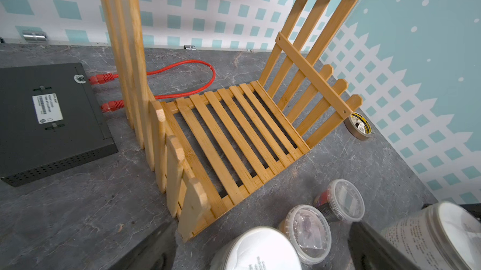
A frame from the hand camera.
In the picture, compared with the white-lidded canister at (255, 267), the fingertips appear higher.
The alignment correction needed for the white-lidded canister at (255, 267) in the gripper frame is 0.5 centimeters left and 9.6 centimeters down.
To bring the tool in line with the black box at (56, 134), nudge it left.
